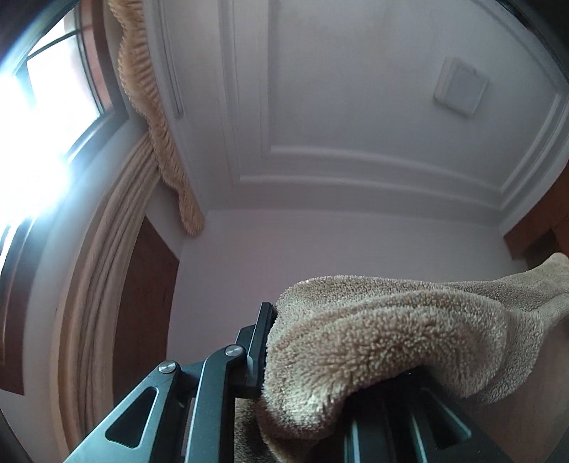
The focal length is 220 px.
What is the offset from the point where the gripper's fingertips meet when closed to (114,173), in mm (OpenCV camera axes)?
(-1285, -595, 1083)

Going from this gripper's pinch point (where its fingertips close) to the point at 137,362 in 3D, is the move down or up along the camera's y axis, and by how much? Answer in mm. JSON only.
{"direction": "down", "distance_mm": 879}

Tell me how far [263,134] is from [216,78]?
2.206ft

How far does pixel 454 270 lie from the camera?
2088 millimetres

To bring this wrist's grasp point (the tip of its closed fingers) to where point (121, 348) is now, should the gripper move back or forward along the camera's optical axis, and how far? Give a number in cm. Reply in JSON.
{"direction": "forward", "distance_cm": 100.9}

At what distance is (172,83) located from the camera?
50.76 inches

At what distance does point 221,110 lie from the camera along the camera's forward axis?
5.131 ft

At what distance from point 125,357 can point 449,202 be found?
366.9 centimetres

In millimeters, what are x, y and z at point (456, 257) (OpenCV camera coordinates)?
(2164, 123, 2161)

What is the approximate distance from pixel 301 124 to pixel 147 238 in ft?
5.483

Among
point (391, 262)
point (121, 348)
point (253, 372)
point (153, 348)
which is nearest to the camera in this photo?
point (253, 372)

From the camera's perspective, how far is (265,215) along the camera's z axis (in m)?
2.535

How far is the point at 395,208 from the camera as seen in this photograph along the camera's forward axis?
2.362 metres

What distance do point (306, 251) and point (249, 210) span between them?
85.9cm

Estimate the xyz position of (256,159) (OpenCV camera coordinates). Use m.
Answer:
(-0.281, -0.857, 1.995)

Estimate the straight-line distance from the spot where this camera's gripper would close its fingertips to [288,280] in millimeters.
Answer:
2003

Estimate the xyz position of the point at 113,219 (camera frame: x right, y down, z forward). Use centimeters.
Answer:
(-119.7, -20.0, 118.6)

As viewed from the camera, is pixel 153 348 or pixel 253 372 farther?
pixel 153 348

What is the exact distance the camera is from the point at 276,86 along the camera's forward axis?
138.3 cm

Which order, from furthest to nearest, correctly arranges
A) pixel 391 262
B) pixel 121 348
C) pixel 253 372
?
pixel 391 262 > pixel 121 348 > pixel 253 372

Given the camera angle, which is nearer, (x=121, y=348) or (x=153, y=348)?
(x=121, y=348)

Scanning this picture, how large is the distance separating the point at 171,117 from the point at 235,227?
1.391 meters

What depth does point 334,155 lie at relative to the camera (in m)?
1.904

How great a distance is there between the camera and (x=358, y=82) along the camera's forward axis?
4.209 ft

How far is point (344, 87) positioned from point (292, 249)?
1628 millimetres

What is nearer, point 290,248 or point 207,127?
point 207,127

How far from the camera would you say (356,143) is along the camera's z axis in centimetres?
177.5
